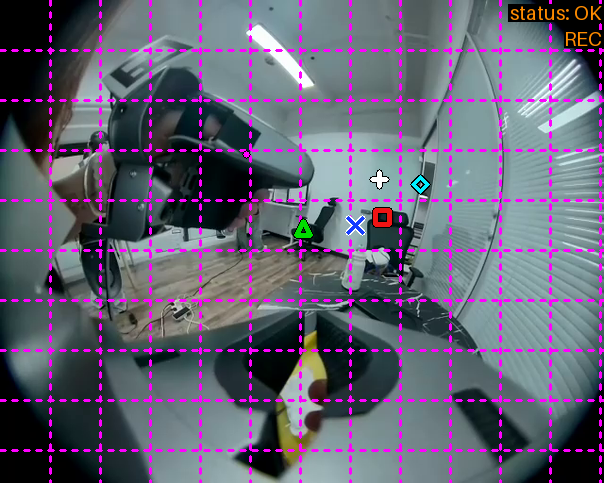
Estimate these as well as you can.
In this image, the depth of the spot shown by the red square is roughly 1.48 m.
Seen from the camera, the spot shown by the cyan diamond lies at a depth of 1.85 m.
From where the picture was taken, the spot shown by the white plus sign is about 2.19 m away.
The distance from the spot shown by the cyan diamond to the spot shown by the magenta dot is 2.72 m.
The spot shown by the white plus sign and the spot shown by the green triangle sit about 1.71 m from each other.
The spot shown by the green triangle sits 2.90 m from the camera.
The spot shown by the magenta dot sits 0.08 m from the camera.
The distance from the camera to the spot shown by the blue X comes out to 2.55 m.
